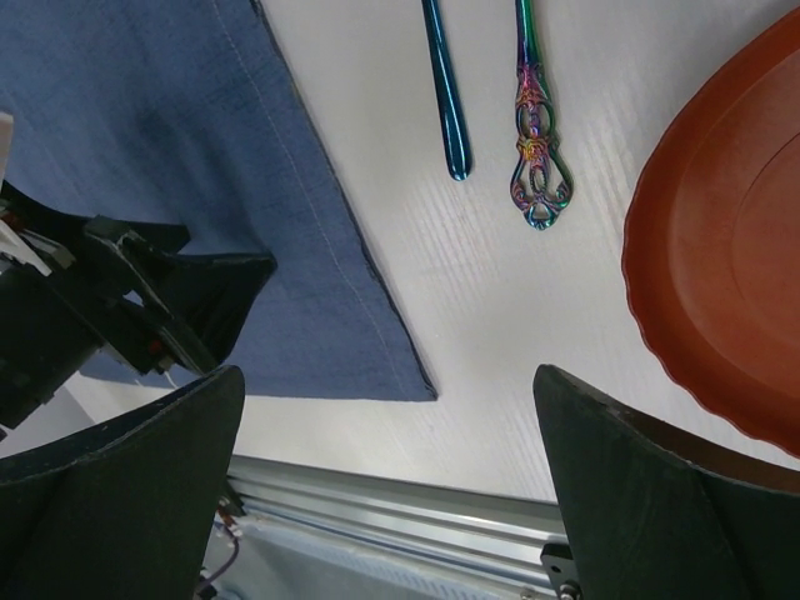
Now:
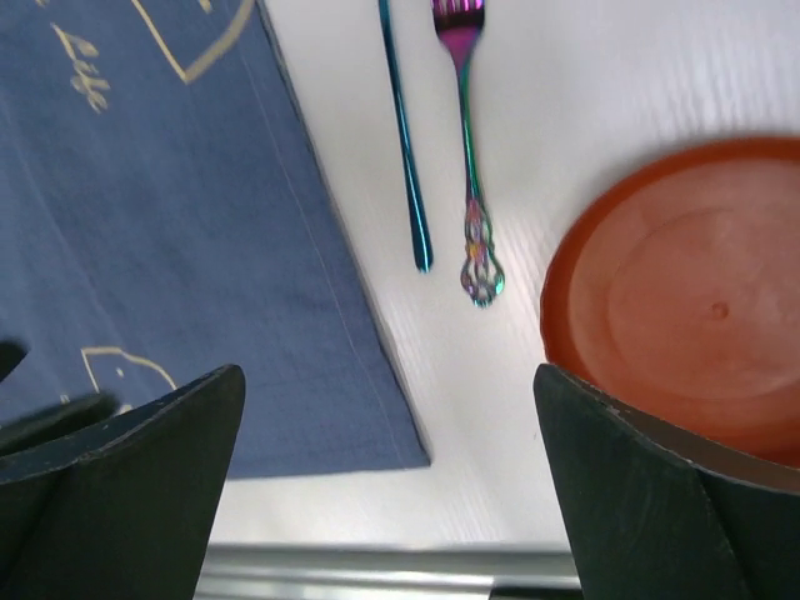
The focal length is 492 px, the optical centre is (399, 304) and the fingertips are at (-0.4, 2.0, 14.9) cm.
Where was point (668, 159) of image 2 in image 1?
out of view
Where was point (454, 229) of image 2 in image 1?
[502, 116]
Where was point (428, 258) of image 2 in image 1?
[465, 160]
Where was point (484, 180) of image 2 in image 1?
[546, 38]
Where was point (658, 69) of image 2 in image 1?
out of view
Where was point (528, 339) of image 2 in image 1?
[603, 272]
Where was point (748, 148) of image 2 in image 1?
out of view
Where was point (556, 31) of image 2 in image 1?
out of view
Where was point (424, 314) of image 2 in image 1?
[461, 235]
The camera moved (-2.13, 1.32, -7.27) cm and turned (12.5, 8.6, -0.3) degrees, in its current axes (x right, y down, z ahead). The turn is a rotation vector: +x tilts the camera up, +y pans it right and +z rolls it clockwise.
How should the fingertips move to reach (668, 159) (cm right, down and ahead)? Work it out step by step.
Same point in image 1: out of view, so can't triangulate
Depth ≈ 22.6 cm
Right of the camera ≈ 12.5 cm
Down from the camera ≈ -6.8 cm
Offset = (right, down, depth) - fingertips = (12.5, -6.8, 22.6) - (-0.4, 2.0, 14.9) = (12.9, -8.8, 7.7) cm
Between the fingers? no
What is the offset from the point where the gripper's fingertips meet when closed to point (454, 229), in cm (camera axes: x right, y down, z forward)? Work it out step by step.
Same point in image 1: (502, 116)
Lens distortion: small
Without the rotation = (502, 116) rotated by (-12.5, -8.6, 0.3) degrees = (424, 234)
Shift in x = 424 - 454 = -30 px
Pixels from centre = 424 - 399 = 25 px
Depth = (focal length * move right - pixels from centre * move ahead) / shift = (492 * (-2.13) - 25 * (-7.27)) / (-30) = (-1047.96 - (-181.75)) / (-30) = -866.21 / (-30) = 28.9 cm
Right of the camera = (x - centre x) * depth / focal length = (454 - 399) * 28.9 / 492 = 3.2 cm
Down from the camera = (y - centre y) * depth / focal length = (229 - 304) * 28.9 / 492 = -4.4 cm
Offset = (right, down, depth) - fingertips = (3.2, -4.4, 28.9) - (-0.4, 2.0, 14.9) = (3.6, -6.4, 14.0) cm
Between the fingers? no
